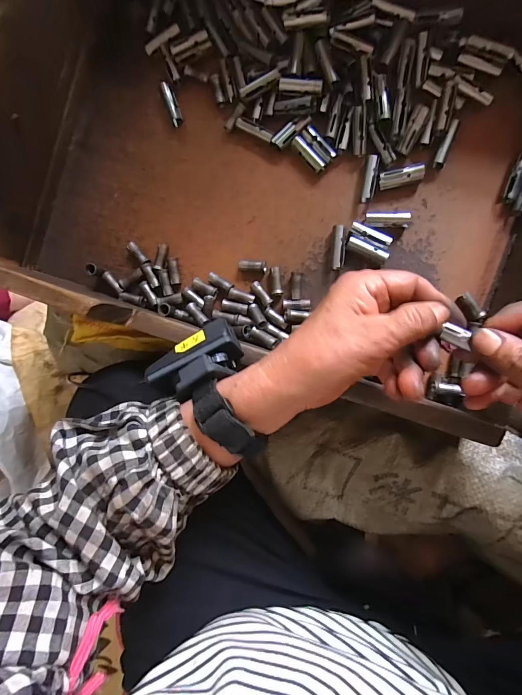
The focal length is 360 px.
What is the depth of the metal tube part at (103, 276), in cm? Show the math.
Edges: (86, 264), (125, 291)
Physical size ≈ 4.5 cm
Apparent size = √((125 − 86)² + (291 − 264)²) = 47 px
Depth = focal length × physical size ÷ apparent size = 360 × 4.5 ÷ 47 = 34.5 cm
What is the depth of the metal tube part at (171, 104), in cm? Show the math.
Edges: (162, 80), (179, 126)
Physical size ≈ 4.6 cm
Apparent size = √((179 − 162)² + (126 − 80)²) = 49 px
Depth = focal length × physical size ÷ apparent size = 360 × 4.6 ÷ 49 = 33.8 cm
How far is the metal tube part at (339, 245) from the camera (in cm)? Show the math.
Edges: (339, 224), (337, 271)
Physical size ≈ 4.2 cm
Apparent size = √((339 − 337)² + (271 − 224)²) = 47 px
Depth = focal length × physical size ÷ apparent size = 360 × 4.2 ÷ 47 = 32.2 cm
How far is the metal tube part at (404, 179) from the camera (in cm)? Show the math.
Edges: (377, 183), (425, 171)
Physical size ≈ 4.3 cm
Apparent size = √((425 − 377)² + (183 − 171)²) = 49 px
Depth = focal length × physical size ÷ apparent size = 360 × 4.3 ÷ 49 = 31.6 cm
